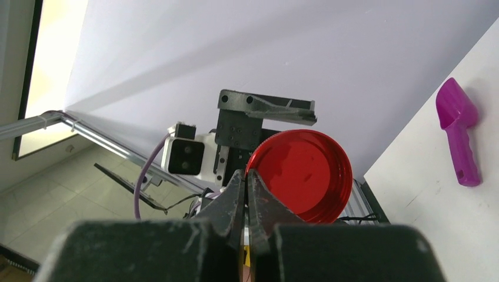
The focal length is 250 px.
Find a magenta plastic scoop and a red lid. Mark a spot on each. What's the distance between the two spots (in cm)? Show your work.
Magenta plastic scoop: at (456, 108), depth ≈ 46.3 cm
Red lid: at (300, 163), depth ≈ 15.6 cm
Gap in the image plane ≈ 35.7 cm
Depth gap = 46.3 - 15.6 = 30.7 cm
Total distance = √(gap in the image plane² + depth gap²) = √(35.7² + 30.7²) = 47.1 cm
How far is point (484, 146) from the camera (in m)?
0.417
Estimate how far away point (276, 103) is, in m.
0.269
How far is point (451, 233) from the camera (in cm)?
39.2
